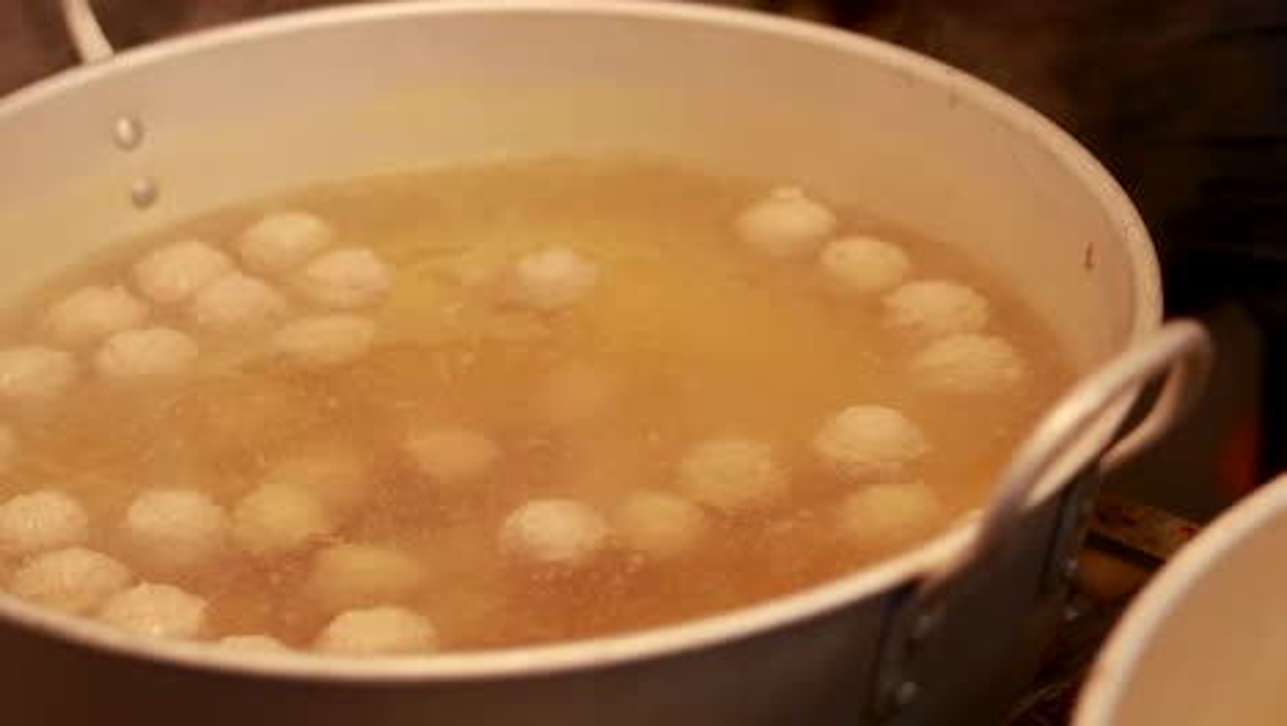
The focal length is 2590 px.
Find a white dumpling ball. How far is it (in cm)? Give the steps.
Location: (378, 633)
Edge pixels: (317, 636), (435, 631)
Apparent size = √((435 - 317)² + (636 - 631)²) = 118 px
Physical size ≈ 3.7 cm
Distance = focal length × physical size / apparent size = 2590 × 3.7 / 118 = 81.2 cm
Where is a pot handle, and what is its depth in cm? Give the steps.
Location: (1076, 422)
Edge pixels: (922, 584), (1205, 331)
Apparent size = √((1205 - 922)² + (584 - 331)²) = 380 px
Physical size ≈ 10.0 cm
Distance = focal length × physical size / apparent size = 2590 × 10.0 / 380 = 68.2 cm
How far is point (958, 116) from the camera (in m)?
0.962
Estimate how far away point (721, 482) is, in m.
0.880
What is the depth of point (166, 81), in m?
0.998
